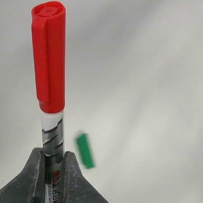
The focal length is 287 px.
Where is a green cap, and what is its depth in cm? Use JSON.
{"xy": [85, 150], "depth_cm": 33.5}
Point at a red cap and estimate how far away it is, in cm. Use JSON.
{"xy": [49, 55], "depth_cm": 10.1}
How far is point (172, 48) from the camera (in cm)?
42.9
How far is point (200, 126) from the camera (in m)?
0.400
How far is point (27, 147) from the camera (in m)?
0.322
